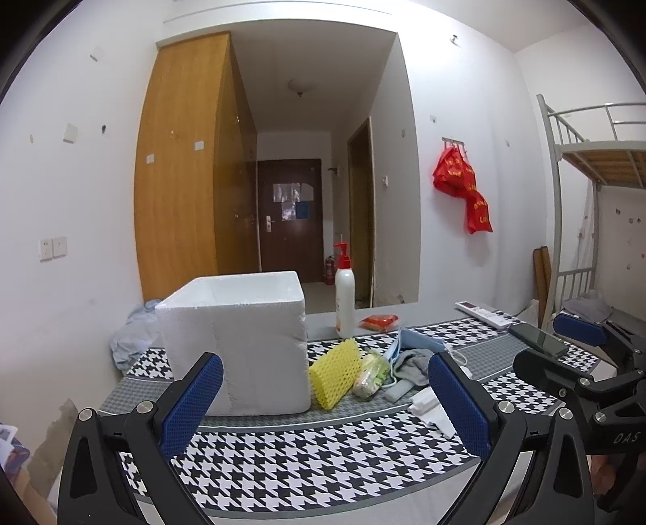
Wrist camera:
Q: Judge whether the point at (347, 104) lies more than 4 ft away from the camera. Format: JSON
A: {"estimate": true}
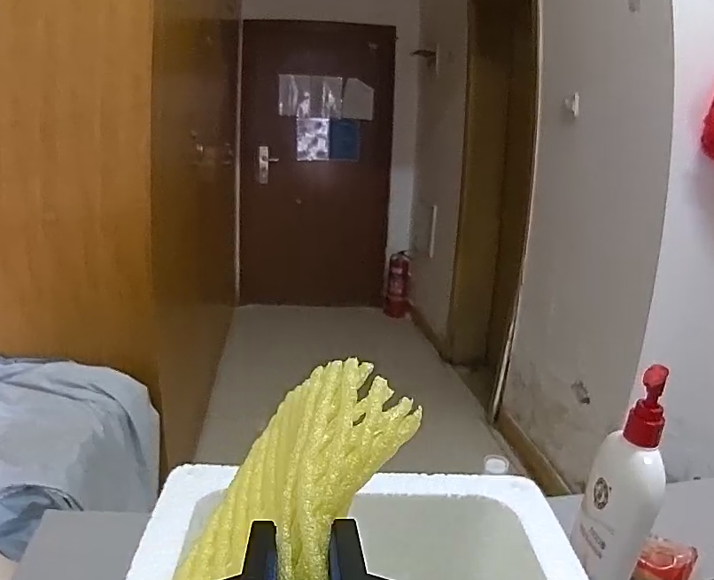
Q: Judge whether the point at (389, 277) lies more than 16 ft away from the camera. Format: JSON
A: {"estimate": false}
